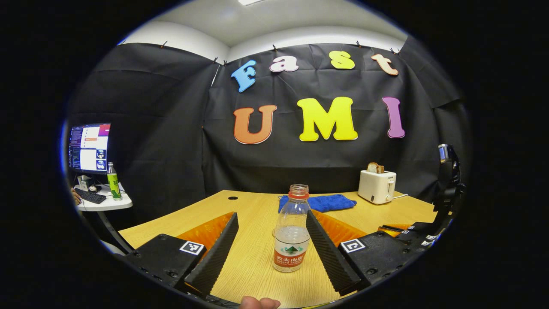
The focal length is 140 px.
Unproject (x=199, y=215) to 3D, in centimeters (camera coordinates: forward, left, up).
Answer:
(40.0, 26.6, -23.5)

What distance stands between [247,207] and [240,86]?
0.956m

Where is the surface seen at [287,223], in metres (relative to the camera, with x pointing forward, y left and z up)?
(0.171, -0.019, -0.105)

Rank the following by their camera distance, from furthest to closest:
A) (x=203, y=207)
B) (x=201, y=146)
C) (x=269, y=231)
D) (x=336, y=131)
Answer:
(x=201, y=146)
(x=336, y=131)
(x=203, y=207)
(x=269, y=231)

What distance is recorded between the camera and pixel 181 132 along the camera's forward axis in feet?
2.508

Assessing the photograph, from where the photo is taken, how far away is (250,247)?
0.849 feet

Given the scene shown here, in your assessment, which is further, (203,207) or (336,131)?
(336,131)

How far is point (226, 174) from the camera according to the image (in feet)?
2.831

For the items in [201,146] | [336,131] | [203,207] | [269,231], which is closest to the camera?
[269,231]

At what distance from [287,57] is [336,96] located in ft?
1.863

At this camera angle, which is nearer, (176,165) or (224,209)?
(224,209)

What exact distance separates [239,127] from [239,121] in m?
0.049

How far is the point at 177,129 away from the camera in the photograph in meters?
0.738

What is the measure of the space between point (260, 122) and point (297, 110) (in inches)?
9.01

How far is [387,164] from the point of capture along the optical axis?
62.2cm

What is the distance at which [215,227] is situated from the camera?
102 mm

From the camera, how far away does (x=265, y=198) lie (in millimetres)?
669

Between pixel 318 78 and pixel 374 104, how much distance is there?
16.38 inches

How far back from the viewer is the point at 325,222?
0.111m

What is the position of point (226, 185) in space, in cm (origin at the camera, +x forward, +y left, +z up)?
(87.0, 31.5, -21.3)

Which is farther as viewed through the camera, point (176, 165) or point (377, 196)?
point (176, 165)

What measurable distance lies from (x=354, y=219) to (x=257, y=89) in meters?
1.004

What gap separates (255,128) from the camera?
806 millimetres
